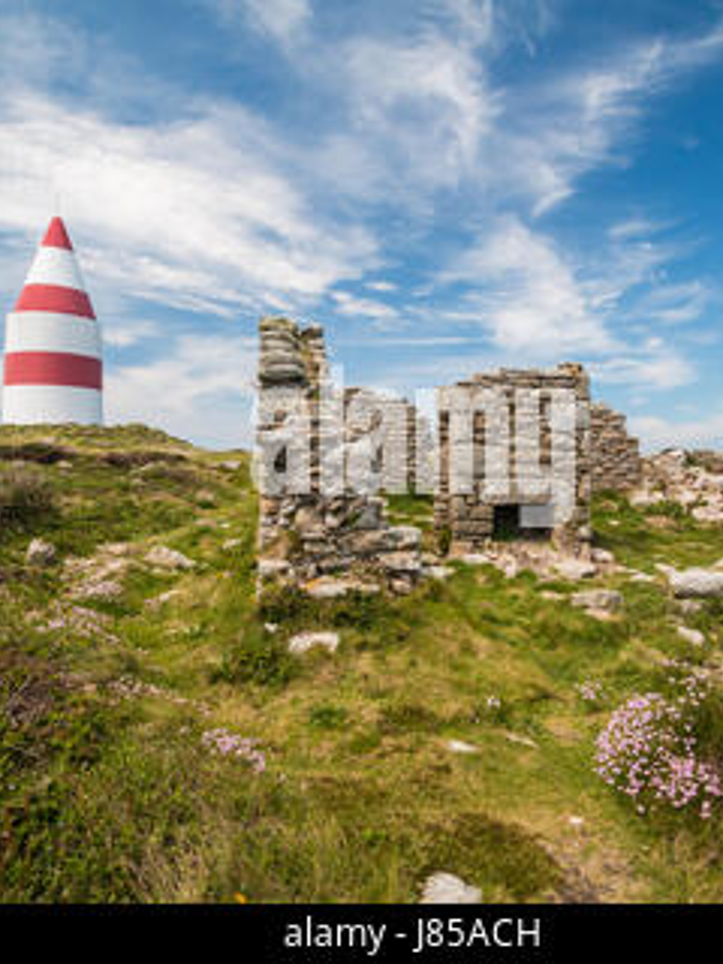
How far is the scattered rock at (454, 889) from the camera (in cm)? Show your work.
Opposite edges: (420, 890), (482, 891)
True size ≈ 34.4 cm
Size in the image = √((482 - 420)² + (891 - 890)²) = 62 px
Focal length ≈ 500 px
Distance = focal length · true size / size in the image = 500 · 34.4 / 62 = 277.4 cm
